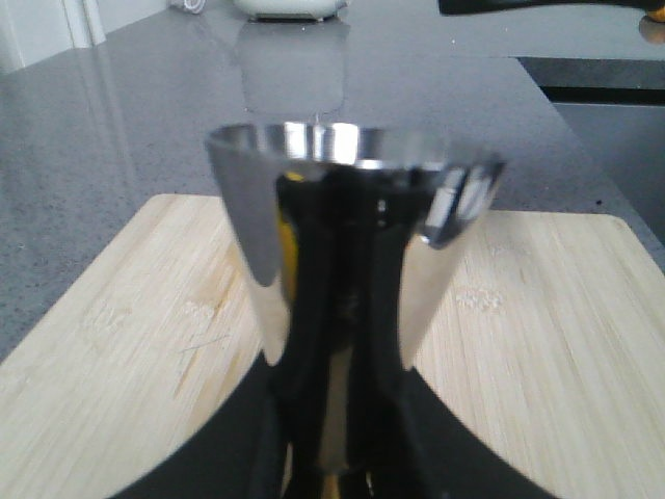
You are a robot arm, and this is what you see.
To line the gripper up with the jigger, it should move 0 centimetres right and 5 centimetres up.
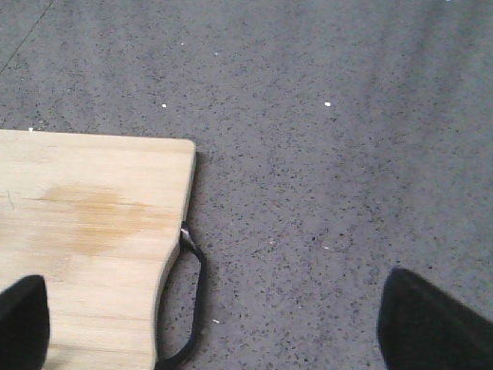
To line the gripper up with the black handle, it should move 3 centimetres left and 12 centimetres down.
